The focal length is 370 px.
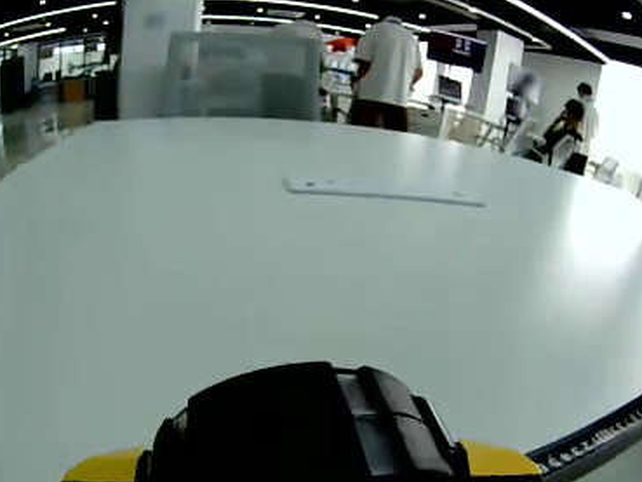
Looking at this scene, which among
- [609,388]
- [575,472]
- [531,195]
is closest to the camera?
[575,472]

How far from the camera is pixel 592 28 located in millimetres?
3842

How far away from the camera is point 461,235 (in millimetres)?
386

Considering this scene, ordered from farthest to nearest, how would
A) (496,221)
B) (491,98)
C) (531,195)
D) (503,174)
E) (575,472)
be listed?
1. (491,98)
2. (503,174)
3. (531,195)
4. (496,221)
5. (575,472)

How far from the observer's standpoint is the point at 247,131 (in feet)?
2.43

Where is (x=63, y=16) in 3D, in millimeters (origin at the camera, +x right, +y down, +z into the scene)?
(-4383, -4006, 4329)

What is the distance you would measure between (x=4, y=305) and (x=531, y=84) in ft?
20.84

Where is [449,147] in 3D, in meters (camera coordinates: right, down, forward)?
(0.350, -0.261, 0.947)

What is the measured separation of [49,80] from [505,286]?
684.0cm

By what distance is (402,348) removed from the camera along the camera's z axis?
211 millimetres

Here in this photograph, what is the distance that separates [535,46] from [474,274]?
7.34 m

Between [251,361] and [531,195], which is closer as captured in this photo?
[251,361]

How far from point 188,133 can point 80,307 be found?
1.833ft

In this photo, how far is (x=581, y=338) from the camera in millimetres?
239

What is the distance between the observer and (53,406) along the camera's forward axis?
0.13 m

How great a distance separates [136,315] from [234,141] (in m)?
0.49

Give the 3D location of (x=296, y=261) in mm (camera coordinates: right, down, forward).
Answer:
(-19, 16, 286)

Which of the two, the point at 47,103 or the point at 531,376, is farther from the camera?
the point at 47,103

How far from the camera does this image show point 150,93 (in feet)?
14.43

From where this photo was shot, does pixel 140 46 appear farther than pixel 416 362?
Yes

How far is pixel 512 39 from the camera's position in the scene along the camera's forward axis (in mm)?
5205

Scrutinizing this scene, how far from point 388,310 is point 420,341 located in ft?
0.11

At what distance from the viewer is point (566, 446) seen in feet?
0.46
